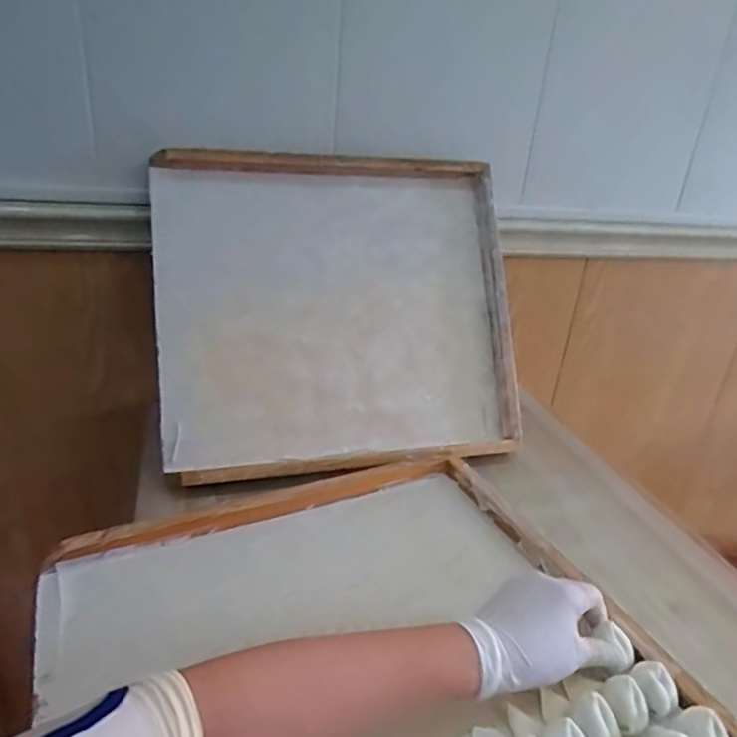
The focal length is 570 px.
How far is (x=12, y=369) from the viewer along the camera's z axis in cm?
82.2

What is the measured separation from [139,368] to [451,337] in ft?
1.510

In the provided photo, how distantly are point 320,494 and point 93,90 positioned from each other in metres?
0.447

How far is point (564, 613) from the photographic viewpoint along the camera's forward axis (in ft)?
1.397

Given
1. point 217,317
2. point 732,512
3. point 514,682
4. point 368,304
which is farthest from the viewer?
point 732,512

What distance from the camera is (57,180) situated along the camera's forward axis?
705 millimetres

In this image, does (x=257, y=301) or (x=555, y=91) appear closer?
(x=257, y=301)

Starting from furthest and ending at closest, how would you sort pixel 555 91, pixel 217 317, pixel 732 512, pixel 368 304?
1. pixel 732 512
2. pixel 555 91
3. pixel 368 304
4. pixel 217 317

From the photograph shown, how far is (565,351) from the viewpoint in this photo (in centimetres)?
102.5

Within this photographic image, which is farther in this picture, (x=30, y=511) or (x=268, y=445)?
(x=30, y=511)

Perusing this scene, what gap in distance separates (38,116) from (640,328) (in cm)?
97.2

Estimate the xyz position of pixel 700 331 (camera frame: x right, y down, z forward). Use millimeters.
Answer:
(640, -72, 1099)

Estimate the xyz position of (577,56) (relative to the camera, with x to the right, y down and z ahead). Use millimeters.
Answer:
(310, -464, 848)

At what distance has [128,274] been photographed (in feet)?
2.579

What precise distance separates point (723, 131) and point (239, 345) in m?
0.865

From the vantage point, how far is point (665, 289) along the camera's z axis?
3.381 ft

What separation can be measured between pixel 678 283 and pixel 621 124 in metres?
0.308

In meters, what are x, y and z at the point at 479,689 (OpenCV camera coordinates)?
(0.075, 0.218, 0.386)

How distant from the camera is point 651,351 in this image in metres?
1.076

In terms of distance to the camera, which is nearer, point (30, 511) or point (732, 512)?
point (30, 511)

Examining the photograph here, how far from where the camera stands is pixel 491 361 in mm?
778

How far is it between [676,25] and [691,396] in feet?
2.228

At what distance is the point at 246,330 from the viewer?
0.710 meters
